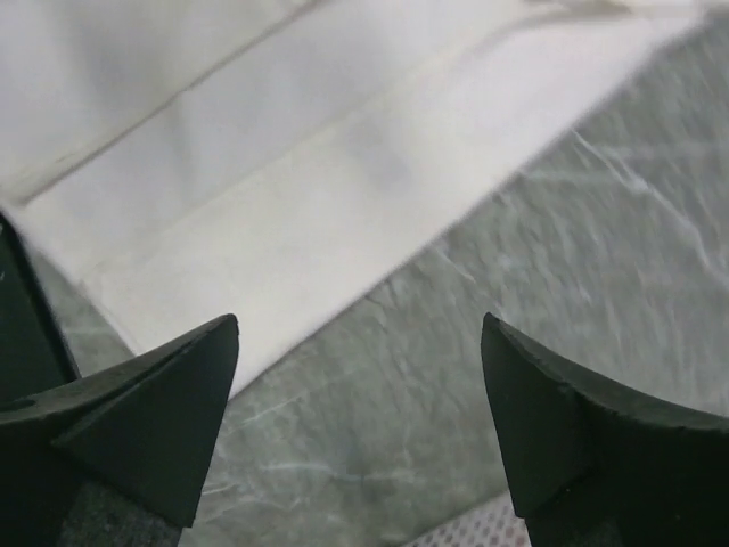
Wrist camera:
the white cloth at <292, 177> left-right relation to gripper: Left
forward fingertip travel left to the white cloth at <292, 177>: 6.0 inches
